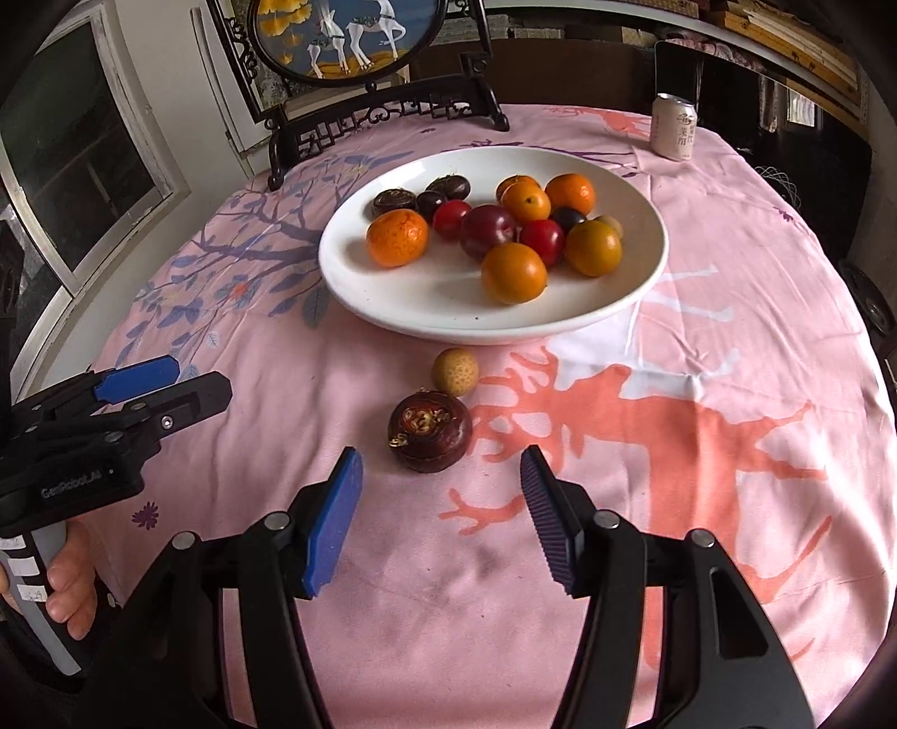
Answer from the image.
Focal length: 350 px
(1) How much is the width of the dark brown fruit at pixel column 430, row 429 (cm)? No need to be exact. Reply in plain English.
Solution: The physical width of the dark brown fruit at pixel column 430, row 429 comes out to 4 cm.
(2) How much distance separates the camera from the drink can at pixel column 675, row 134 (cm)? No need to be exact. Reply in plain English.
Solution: The z-distance from the camera to the drink can at pixel column 675, row 134 is 29 cm.
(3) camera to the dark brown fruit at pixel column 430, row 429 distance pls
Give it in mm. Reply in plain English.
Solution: Looking through the camera, the dark brown fruit at pixel column 430, row 429 is about 154 mm away.
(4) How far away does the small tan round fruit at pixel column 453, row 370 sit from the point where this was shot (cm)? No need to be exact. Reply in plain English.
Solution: From the viewpoint of this photo, the small tan round fruit at pixel column 453, row 370 is 17 cm away.
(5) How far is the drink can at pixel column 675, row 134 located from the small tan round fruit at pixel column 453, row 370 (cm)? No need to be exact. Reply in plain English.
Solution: The segment joining the drink can at pixel column 675, row 134 and the small tan round fruit at pixel column 453, row 370 has a length of 44 cm.
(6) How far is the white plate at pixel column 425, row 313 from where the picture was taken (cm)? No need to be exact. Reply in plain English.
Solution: From the lens, the white plate at pixel column 425, row 313 is about 21 cm away.
